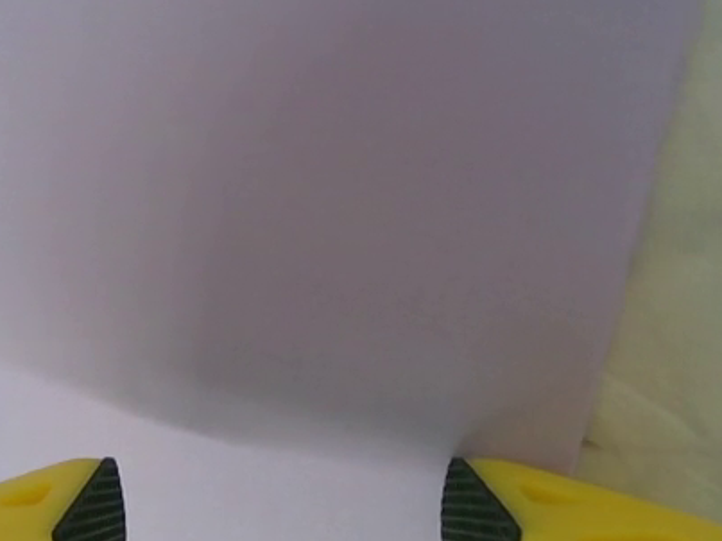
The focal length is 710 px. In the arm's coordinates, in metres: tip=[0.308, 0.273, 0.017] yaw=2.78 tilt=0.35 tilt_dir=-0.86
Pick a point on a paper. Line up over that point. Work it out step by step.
Paper: pixel (283, 176)
Going straight down, the gripper lands at: (299, 462)
Error right in the picture ≈ -0.002 m
Error up in the picture ≈ 0.042 m
Picture right, in the arm's axes = (cos(yaw), sin(yaw)) = (cos(2.78), sin(2.78)) = (-0.935, 0.354)
Picture up, in the arm's axes = (-sin(yaw), cos(yaw)) = (-0.354, -0.935)
Move = error right × picture right + error up × picture up = -0.002 × (-0.935, 0.354) + 0.042 × (-0.354, -0.935) = (-0.013, -0.040) m
Target = tip + move = (0.308, 0.273) + (-0.013, -0.040) = (0.295, 0.233) m
Length of the move = √((-0.013)² + (-0.040)²) = 0.042 m
Lined up already (within 0.02 m)? 0.042 ≥ 0.02, so no
